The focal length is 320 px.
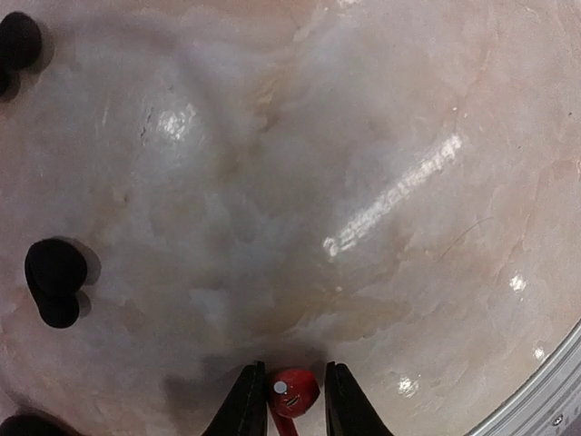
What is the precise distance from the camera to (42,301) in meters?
0.070

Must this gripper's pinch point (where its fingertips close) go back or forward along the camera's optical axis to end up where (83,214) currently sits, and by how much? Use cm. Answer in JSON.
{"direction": "back", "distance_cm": 1.7}

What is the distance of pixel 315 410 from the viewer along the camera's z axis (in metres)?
0.102

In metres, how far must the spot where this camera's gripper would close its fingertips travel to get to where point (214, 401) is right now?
0.030

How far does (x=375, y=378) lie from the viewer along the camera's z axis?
0.102 m

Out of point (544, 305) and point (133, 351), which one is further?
point (544, 305)

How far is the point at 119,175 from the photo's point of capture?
76mm

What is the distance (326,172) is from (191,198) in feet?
0.119

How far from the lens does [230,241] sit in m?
0.085

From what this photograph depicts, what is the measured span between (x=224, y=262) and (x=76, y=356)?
0.214 ft

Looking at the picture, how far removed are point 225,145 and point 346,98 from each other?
34 mm

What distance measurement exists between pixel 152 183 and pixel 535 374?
0.645ft

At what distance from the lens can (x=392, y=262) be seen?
0.093m

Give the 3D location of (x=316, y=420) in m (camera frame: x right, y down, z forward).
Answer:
(0.009, 0.075, 0.103)

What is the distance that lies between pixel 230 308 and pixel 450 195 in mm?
75

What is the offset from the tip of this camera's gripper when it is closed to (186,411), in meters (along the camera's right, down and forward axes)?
(-0.038, 0.017, 0.001)

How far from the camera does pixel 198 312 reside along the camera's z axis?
88 millimetres

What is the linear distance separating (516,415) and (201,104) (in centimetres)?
21.7

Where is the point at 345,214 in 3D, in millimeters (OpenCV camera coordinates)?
(15, -1, 88)

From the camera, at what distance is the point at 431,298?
0.098m

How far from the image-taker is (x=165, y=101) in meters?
0.074

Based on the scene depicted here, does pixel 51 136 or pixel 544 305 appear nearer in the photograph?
pixel 51 136

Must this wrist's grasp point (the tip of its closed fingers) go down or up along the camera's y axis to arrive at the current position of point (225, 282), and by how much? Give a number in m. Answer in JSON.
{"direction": "up", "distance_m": 0.033}

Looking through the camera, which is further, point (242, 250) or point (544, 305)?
point (544, 305)

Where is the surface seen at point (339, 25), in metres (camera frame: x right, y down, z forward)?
(0.013, -0.053, 0.076)
